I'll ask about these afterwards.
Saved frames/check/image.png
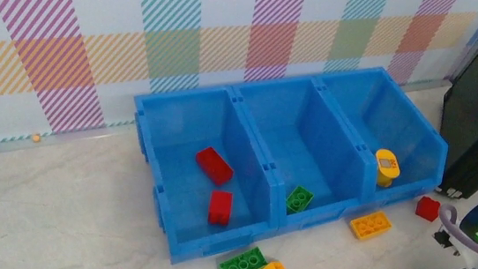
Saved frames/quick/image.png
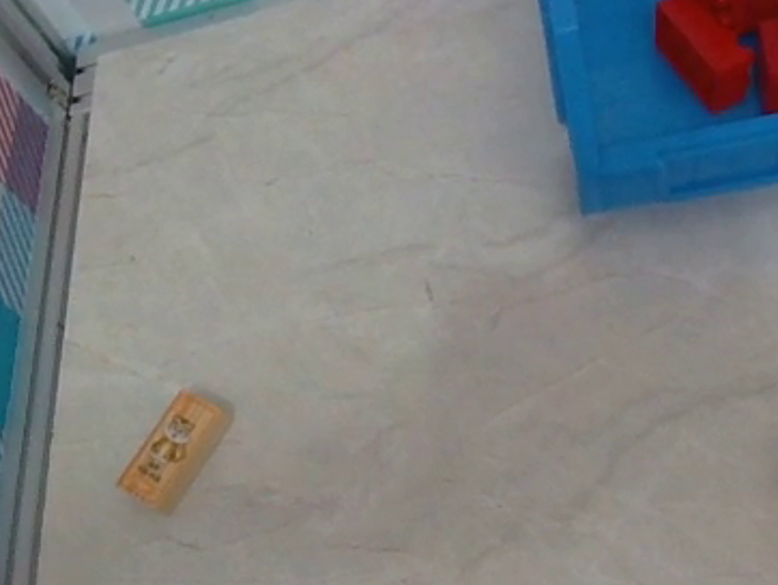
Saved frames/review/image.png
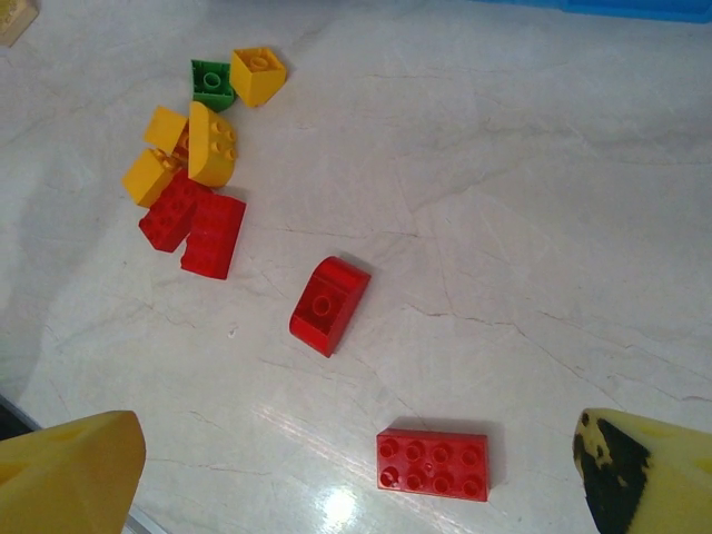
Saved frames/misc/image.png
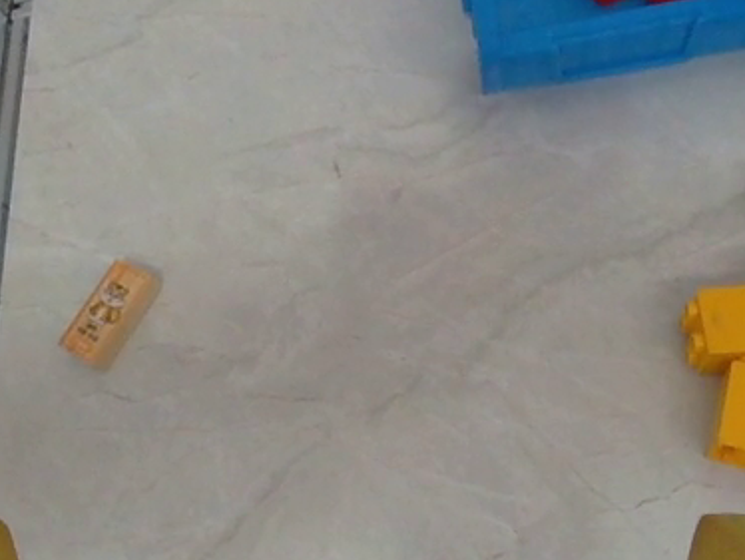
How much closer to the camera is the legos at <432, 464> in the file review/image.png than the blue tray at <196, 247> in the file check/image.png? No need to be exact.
203mm

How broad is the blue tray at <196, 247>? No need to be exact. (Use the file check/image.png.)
~249mm

